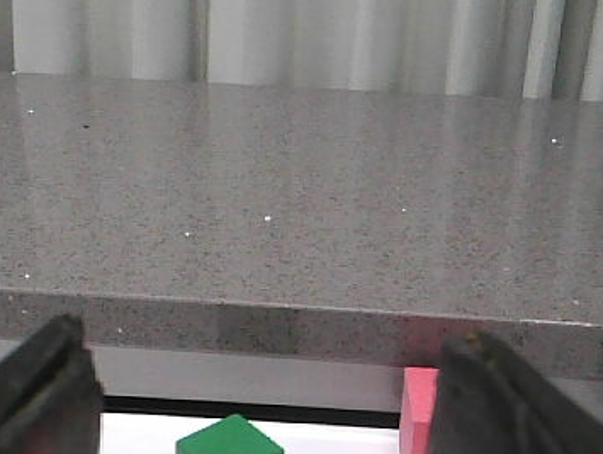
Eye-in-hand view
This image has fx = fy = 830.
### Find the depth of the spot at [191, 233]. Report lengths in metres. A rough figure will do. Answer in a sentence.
In this image, the depth of the spot at [191, 233] is roughly 0.68 m.

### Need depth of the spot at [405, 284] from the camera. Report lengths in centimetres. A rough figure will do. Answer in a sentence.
The camera sees the spot at [405, 284] at a depth of 61 cm.

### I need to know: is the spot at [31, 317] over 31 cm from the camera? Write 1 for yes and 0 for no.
1

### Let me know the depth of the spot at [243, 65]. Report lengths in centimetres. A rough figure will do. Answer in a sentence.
The spot at [243, 65] has a depth from the camera of 115 cm.

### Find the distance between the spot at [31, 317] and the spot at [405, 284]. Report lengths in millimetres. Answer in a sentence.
The direct distance between the spot at [31, 317] and the spot at [405, 284] works out to 269 mm.

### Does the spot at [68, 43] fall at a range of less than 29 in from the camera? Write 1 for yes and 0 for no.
0

